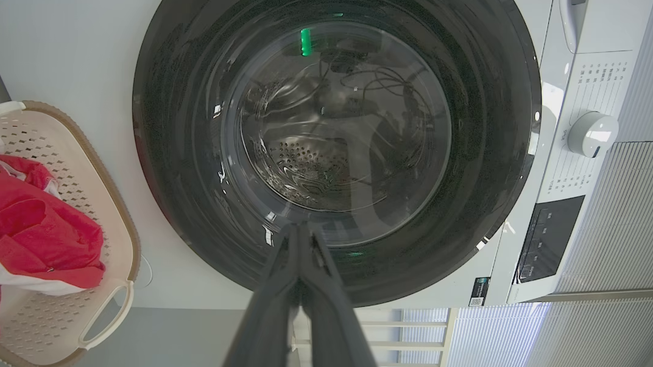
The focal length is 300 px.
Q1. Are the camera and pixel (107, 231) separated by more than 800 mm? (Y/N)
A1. N

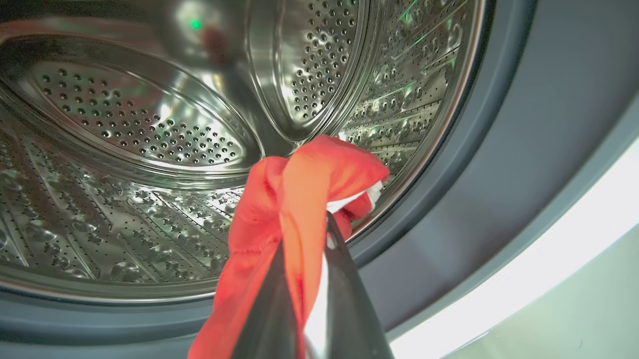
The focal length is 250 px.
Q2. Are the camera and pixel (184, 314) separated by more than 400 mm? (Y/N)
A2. N

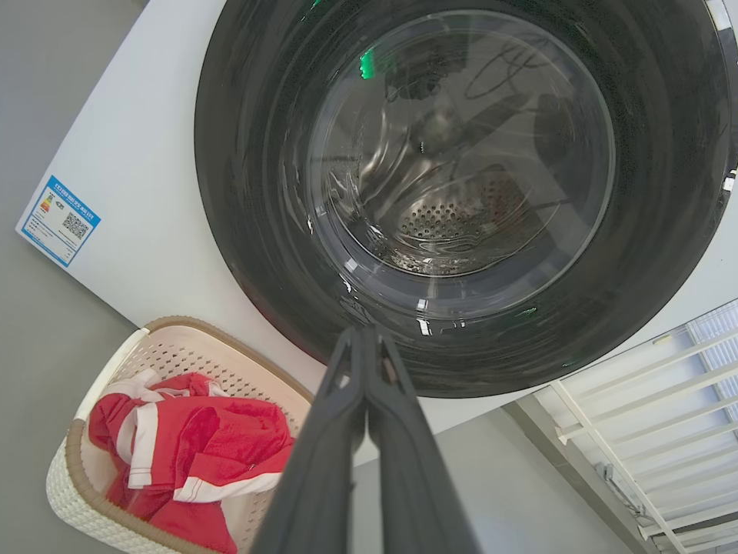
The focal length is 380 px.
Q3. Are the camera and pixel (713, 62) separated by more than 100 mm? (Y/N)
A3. Y

